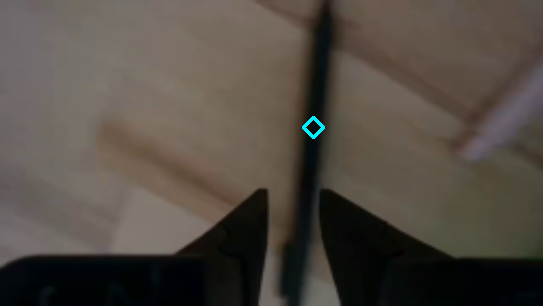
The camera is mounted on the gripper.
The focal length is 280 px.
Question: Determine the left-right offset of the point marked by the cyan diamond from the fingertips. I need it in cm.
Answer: 0.6 right

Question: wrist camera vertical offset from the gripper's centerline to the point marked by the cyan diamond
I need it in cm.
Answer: 2.7 up

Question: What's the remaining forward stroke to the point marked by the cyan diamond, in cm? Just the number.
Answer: 1.5

